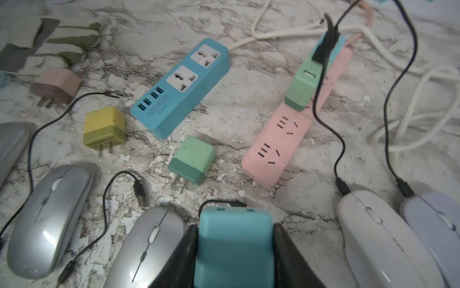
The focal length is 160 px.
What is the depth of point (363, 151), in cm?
21.1
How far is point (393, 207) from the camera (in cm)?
18.7
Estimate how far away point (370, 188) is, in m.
0.20
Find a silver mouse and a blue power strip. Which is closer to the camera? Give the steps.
Silver mouse: pixel (48, 215), depth ≈ 17.0 cm
Blue power strip: pixel (165, 105), depth ≈ 20.8 cm
Comparison: 17.0 < 20.8
Closer: silver mouse
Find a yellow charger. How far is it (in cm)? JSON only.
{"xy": [104, 133], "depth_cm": 19.9}
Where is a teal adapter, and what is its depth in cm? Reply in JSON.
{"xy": [301, 92], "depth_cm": 17.6}
